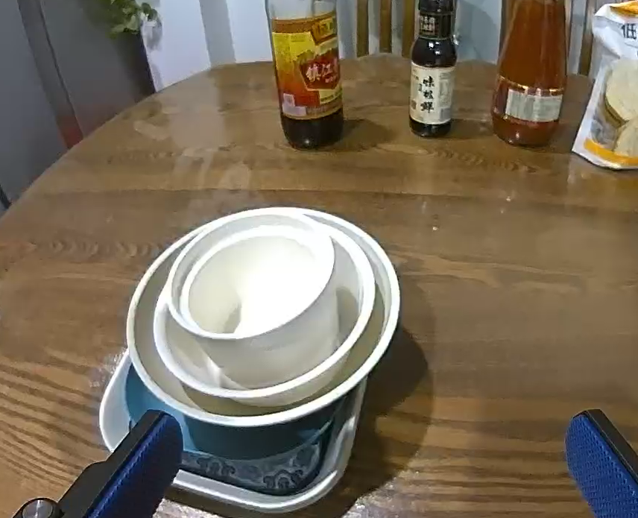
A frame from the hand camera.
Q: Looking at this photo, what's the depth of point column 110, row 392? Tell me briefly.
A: The distance between the lens and point column 110, row 392 is 24.2cm.
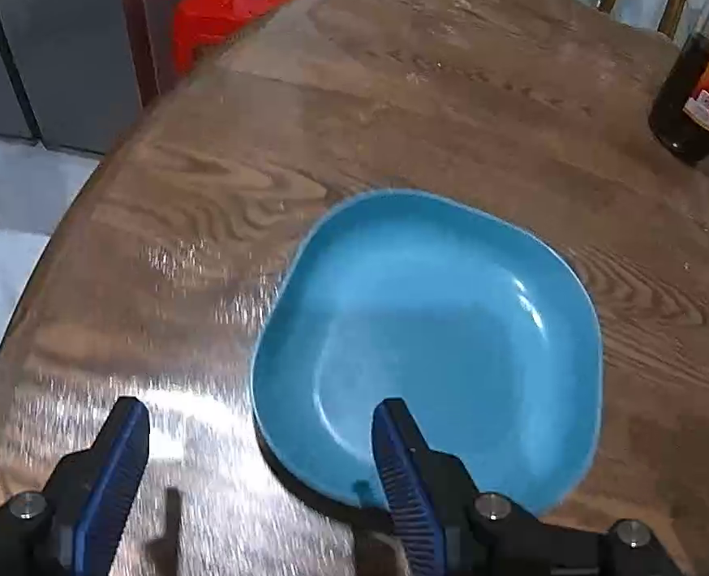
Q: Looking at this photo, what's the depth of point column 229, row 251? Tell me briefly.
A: The distance between the lens and point column 229, row 251 is 21.2cm.
